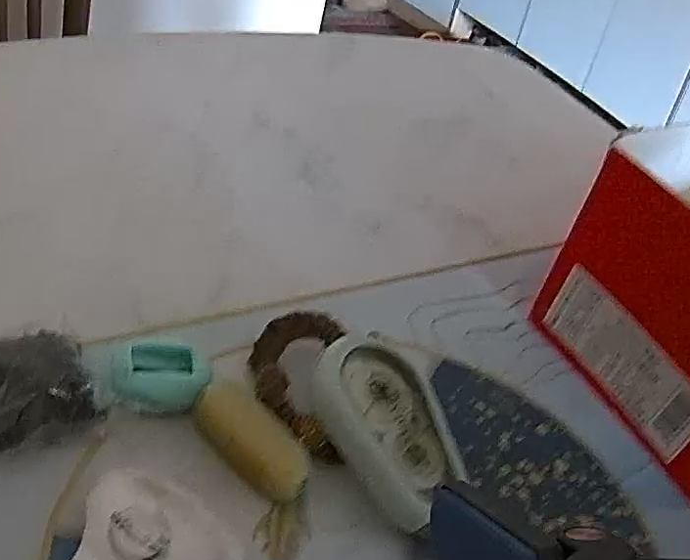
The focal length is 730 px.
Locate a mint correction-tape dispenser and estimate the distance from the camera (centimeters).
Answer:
(387, 426), 26.6 centimeters

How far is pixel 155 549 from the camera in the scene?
0.651 ft

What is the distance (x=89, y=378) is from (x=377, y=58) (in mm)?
415

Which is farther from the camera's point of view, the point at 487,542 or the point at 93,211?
the point at 93,211

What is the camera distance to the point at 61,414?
0.775 ft

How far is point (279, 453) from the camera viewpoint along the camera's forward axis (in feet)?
0.805

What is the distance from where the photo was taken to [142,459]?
0.250 meters

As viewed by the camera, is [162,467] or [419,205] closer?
[162,467]

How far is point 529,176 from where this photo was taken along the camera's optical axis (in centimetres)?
49.8

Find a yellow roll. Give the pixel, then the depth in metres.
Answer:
(250, 446), 0.247 metres

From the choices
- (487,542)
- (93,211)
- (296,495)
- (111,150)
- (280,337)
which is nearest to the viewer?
(487,542)

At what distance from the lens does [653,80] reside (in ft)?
6.645

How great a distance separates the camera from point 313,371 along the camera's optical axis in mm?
285

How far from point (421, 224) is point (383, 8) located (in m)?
2.690

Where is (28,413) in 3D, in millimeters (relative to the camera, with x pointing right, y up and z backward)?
(-106, -45, -227)

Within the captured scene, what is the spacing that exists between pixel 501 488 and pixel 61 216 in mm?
240

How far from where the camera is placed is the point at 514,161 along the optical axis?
509 millimetres

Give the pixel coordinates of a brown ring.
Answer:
[299, 343]

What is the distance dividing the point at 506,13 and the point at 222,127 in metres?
2.274

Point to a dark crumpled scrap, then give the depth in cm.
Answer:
[24,392], 22.8 cm

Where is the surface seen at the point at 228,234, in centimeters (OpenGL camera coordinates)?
(-5.8, 2.3, -36.2)
